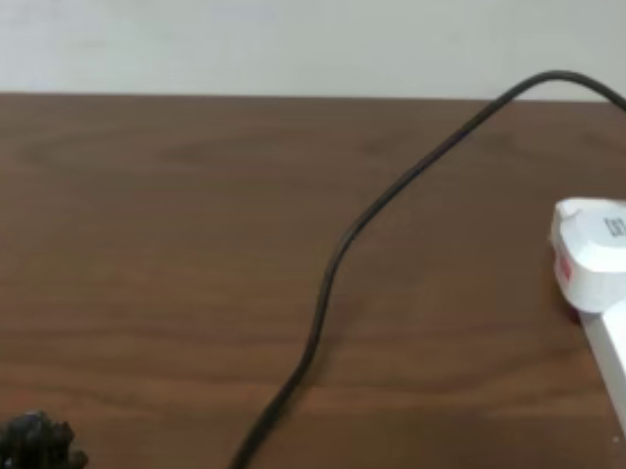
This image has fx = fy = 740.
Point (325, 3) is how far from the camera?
Looking through the camera, point (325, 3) is about 0.570 metres away.
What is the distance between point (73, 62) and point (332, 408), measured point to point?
The segment joining point (73, 62) and point (332, 408) has a length of 0.409 metres.
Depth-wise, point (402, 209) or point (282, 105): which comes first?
Depth-wise, of point (402, 209) and point (282, 105), the nearer is point (402, 209).
